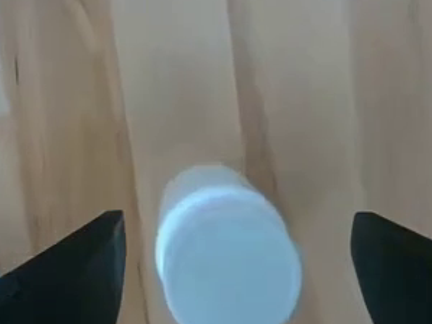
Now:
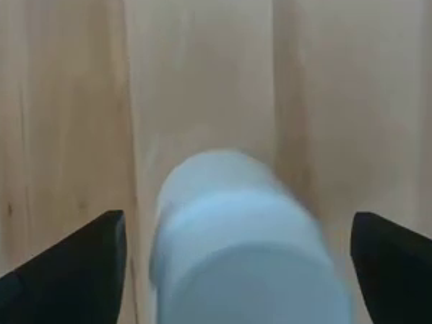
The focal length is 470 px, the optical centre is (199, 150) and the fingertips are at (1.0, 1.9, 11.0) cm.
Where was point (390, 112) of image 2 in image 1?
[334, 123]
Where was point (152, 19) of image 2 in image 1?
[140, 67]
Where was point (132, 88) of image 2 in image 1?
[128, 122]
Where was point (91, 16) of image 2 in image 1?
[93, 69]
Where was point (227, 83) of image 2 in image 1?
[202, 111]
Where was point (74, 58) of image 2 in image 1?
[80, 102]
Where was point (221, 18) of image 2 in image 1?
[193, 61]
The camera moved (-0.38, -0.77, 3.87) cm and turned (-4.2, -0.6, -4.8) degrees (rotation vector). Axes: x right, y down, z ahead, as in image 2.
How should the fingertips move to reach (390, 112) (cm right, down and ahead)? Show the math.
Match in image 1: (334, 123)
Lens distortion: small
Corrected for the turn = (334, 123) rotated by (4.2, 0.6, 4.8) degrees = (343, 100)
Shift in x = 343 − 390 = -47 px
Pixels from centre = 343 − 199 = 144 px
Depth = (focal length × move right − pixels from centre × move ahead) / shift = (470 × (-0.38) − 144 × 3.87) / (-47) = (-178.6 − 557.28) / (-47) = -735.88 / (-47) = 15.7 cm
Right of the camera = (x − centre x) × depth / focal length = (390 − 199) × 15.7 / 470 = 6.4 cm
Down from the camera = (y − centre y) × depth / focal length = (112 − 150) × 15.7 / 470 = -1.3 cm
From the fingertips = (right, down, depth) − fingertips = (6.4, -1.3, 15.7) − (1.0, 1.9, 11.0) = (5.4, -3.2, 4.7) cm
Between the fingers? no
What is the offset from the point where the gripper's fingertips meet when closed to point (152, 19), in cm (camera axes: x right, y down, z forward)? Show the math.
Match in image 1: (140, 67)
Lens distortion: small
Corrected for the turn = (140, 67) rotated by (4.2, 0.6, 4.8) degrees = (153, 27)
Shift in y = 27 − 19 = 8 px, too small to triangulate
Depth by eye ≈ 14.1 cm
Right of the camera = (x − centre x) × depth / focal length = (152 − 199) × 14.1 / 470 = -1.4 cm
Down from the camera = (y − centre y) × depth / focal length = (19 − 150) × 14.1 / 470 = -3.9 cm
From the fingertips = (right, down, depth) − fingertips = (-1.4, -3.9, 14.1) − (1.0, 1.9, 11.0) = (-2.4, -5.8, 3.1) cm
Between the fingers? no
